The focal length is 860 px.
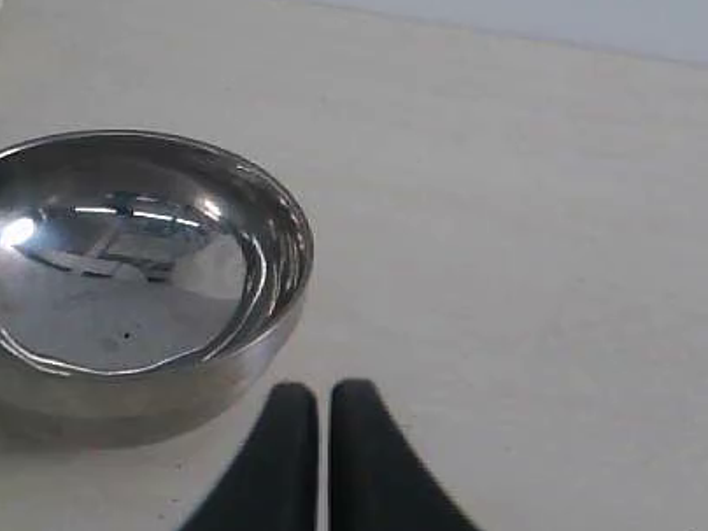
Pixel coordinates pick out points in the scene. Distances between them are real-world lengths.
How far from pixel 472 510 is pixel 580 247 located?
18.3cm

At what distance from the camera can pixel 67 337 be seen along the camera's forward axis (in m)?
0.33

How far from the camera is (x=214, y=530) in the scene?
0.08m

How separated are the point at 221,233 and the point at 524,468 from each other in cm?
15.0

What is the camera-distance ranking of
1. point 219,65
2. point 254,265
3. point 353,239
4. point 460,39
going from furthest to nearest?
point 460,39 > point 219,65 > point 353,239 > point 254,265

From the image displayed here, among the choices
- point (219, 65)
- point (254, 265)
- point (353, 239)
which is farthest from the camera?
point (219, 65)

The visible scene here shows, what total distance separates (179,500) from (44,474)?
48mm

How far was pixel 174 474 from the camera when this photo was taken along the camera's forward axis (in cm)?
31.2

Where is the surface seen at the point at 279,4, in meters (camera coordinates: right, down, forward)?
(-0.056, -0.197, 0.640)

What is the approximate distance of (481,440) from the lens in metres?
0.35

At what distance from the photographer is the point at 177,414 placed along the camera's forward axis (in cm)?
28.0

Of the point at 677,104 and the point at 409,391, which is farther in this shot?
the point at 677,104

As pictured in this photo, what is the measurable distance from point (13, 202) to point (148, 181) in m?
0.05

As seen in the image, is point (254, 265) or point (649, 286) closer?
point (254, 265)

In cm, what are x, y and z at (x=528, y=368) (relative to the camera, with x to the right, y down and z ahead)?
(7.5, 4.4, 38.0)

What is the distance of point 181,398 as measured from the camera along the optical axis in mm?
273

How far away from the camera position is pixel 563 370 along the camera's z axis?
384 mm

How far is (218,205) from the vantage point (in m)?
0.35

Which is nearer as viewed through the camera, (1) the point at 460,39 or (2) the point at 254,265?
(2) the point at 254,265

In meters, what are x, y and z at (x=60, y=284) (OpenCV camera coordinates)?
(-0.116, 0.008, 0.341)

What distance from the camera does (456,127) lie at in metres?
0.54

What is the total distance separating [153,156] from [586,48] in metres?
0.42

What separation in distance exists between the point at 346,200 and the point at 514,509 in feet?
0.63
